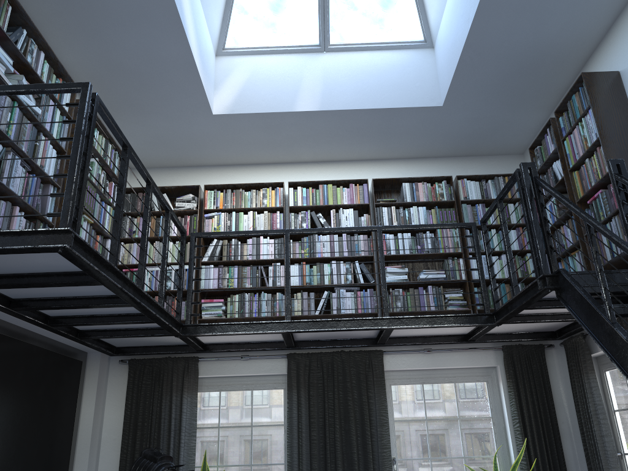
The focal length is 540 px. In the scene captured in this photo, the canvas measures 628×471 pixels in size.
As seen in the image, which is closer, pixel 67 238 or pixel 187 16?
pixel 67 238

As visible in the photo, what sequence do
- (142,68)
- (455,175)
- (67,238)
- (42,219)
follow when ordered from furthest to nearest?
(455,175), (142,68), (42,219), (67,238)

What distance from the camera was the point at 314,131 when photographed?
561cm

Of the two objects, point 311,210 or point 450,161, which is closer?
point 311,210

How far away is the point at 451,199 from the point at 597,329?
9.20ft

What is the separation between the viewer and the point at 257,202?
5.74 meters

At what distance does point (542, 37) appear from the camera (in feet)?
14.4

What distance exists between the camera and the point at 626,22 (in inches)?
162

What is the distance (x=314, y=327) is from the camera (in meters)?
4.56

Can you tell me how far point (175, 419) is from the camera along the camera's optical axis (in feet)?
16.6

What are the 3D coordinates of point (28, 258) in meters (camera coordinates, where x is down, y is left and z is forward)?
(0.23, 1.50, 2.85)

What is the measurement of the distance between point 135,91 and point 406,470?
4.29 metres

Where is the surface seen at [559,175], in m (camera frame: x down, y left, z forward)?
(-0.34, -2.15, 4.77)

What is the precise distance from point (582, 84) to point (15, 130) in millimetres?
4142

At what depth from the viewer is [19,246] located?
2481 mm

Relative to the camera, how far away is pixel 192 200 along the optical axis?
5.77 meters

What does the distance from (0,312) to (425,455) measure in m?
3.85

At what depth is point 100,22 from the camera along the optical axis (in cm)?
408

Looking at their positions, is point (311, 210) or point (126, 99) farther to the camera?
point (311, 210)

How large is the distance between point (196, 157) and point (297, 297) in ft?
6.44

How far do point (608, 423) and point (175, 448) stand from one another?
3.75 metres

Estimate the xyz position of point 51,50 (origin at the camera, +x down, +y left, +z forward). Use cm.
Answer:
(-113, 183, 378)

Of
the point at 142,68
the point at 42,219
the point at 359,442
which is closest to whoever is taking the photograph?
the point at 42,219
